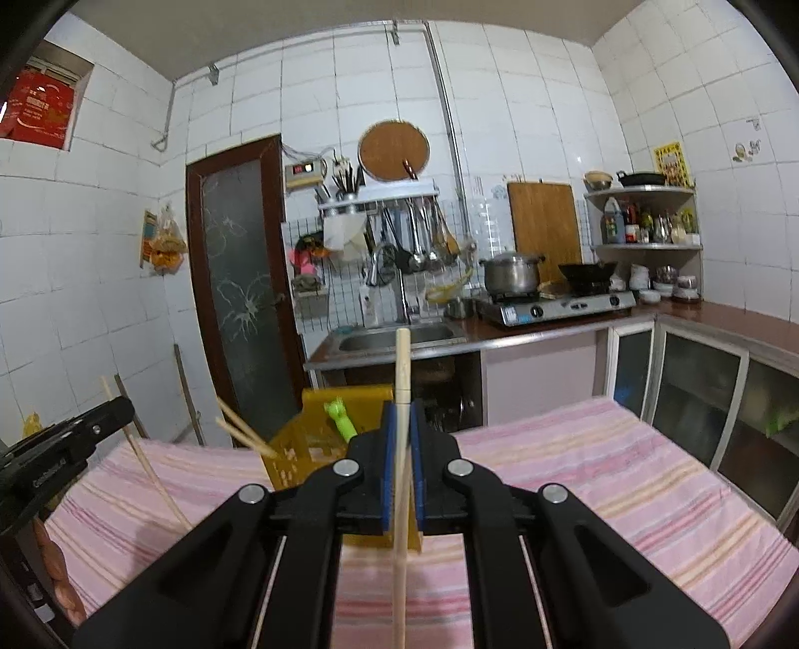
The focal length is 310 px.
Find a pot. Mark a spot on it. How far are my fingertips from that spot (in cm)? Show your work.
Where the fingertips would meet: pixel (403, 412), depth ≈ 12.9 cm
Pot: pixel (512, 273), depth ≈ 117.3 cm
Forward = object depth - fingertip depth = 117.3 - 12.9 = 104.4 cm
Right of the fingertips ≈ 44.8 cm
Down from the fingertips ≈ -25.5 cm
Distance = √(forward² + right² + down²) = √(104.4² + 44.8² + (-25.5)²) = 116.4 cm
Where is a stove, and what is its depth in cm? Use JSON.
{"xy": [520, 312], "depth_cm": 109.8}
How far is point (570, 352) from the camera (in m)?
1.12
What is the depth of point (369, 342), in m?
1.22
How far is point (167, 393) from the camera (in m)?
1.41
